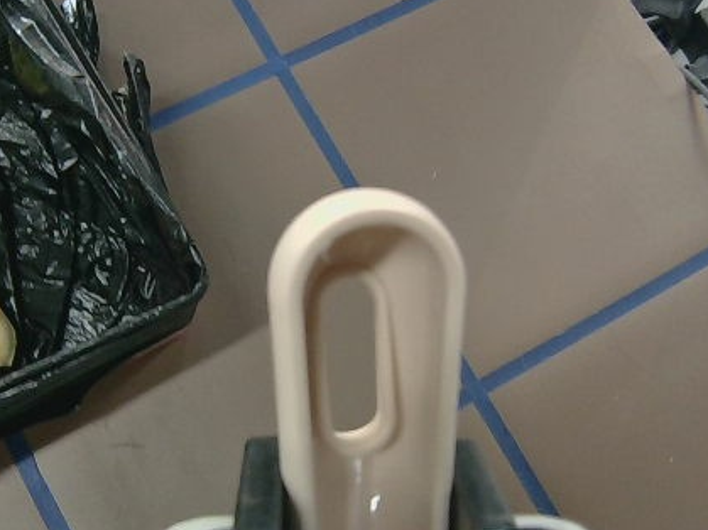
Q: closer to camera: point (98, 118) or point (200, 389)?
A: Point (98, 118).
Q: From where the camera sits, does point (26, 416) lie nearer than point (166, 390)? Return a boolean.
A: True
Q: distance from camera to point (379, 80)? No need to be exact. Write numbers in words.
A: Fifty-one centimetres.
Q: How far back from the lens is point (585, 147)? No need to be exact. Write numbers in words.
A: Fifty-two centimetres.
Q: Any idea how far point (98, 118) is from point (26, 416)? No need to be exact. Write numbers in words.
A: Fifteen centimetres.
